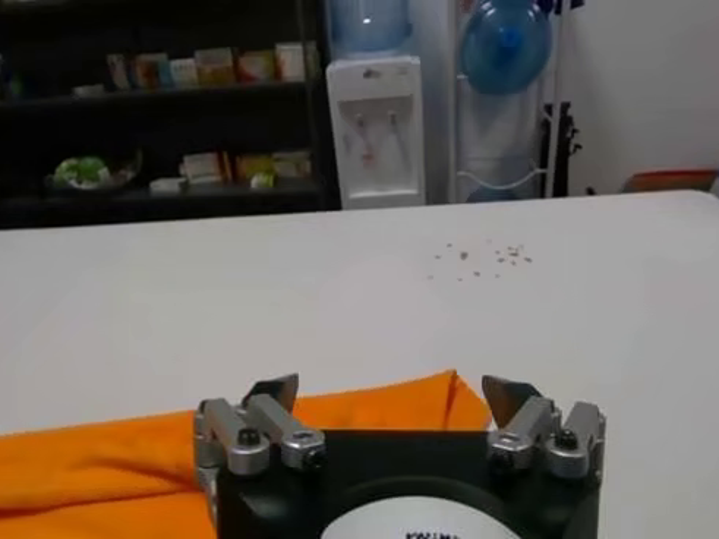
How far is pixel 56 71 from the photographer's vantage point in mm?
1980

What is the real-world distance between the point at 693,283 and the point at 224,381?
1.444 feet

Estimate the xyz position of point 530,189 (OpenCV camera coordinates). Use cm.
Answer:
(61.8, -28.7, 171.5)

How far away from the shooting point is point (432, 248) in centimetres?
56.5

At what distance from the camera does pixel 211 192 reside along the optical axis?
1.877 metres

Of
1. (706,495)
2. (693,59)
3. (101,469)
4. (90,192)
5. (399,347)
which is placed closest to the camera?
(706,495)

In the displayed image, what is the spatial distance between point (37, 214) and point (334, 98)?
63.52 inches

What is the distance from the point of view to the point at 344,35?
61.71 inches

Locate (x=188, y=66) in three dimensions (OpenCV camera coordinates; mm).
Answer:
(-646, -764, 1814)

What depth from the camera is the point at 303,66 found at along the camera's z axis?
1.627 m

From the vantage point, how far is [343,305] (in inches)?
18.91

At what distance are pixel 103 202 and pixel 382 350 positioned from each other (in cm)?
185.0

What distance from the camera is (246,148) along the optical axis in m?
2.031

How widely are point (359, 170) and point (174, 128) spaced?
88.4 cm

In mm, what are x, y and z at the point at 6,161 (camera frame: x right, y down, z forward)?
(-1583, -482, 2164)

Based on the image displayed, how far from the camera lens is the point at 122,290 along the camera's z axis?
55.2cm

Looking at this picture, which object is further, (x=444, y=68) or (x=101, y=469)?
(x=444, y=68)

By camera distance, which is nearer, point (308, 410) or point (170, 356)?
point (308, 410)

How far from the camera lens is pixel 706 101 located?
5.791ft

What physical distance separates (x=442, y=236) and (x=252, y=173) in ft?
5.014

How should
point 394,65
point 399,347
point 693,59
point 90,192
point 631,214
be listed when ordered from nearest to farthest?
point 399,347 < point 631,214 < point 394,65 < point 693,59 < point 90,192

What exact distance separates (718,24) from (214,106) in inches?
74.11

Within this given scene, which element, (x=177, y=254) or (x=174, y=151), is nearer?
(x=177, y=254)
